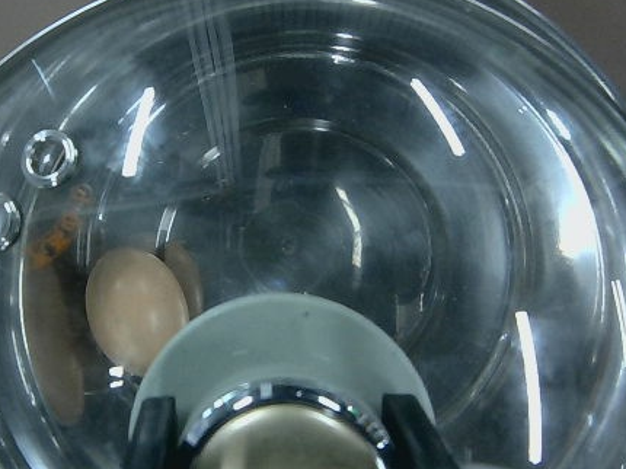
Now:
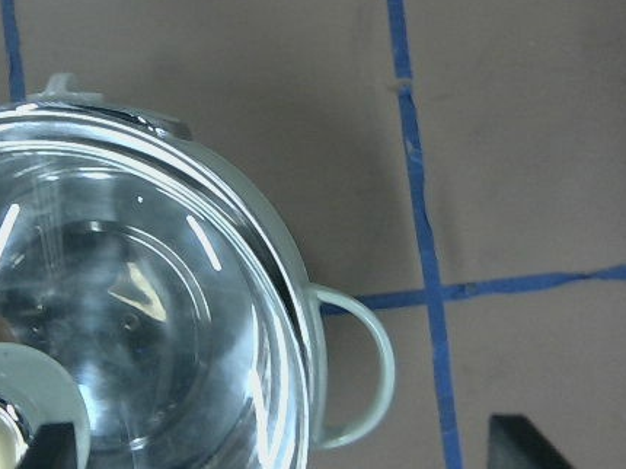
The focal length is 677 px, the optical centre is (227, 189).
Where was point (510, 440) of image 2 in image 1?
on the gripper
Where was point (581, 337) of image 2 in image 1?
out of view
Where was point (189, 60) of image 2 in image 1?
out of view
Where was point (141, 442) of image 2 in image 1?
hidden
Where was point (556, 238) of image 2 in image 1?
out of view
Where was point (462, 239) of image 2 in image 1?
out of view
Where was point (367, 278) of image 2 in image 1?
hidden
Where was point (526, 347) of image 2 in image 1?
out of view
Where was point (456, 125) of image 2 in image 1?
out of view
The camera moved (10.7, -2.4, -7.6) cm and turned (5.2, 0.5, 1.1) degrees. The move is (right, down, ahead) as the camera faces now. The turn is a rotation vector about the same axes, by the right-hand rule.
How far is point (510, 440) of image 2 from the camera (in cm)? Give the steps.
Same point in image 1: it moves with the camera, so can't triangulate
Depth ~ 13.2 cm
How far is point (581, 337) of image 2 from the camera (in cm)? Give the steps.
Same point in image 1: out of view, so can't triangulate
Depth ~ 40.3 cm
